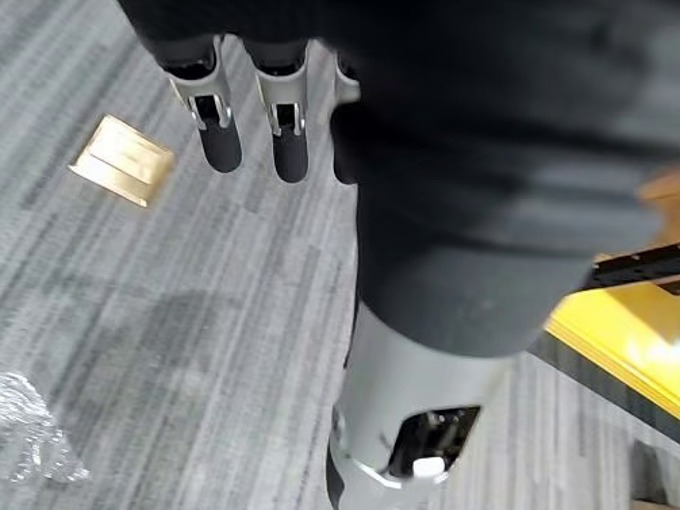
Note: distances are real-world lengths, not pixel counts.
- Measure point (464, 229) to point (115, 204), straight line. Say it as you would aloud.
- six hundred seventy-seven millimetres
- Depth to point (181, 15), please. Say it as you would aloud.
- eighty-six millimetres
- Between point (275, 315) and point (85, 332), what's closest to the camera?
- point (85, 332)
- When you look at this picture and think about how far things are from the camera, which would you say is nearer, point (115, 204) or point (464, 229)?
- point (464, 229)
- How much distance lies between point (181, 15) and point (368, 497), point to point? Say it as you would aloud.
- one hundred fifty-three millimetres
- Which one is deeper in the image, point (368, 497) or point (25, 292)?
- point (25, 292)
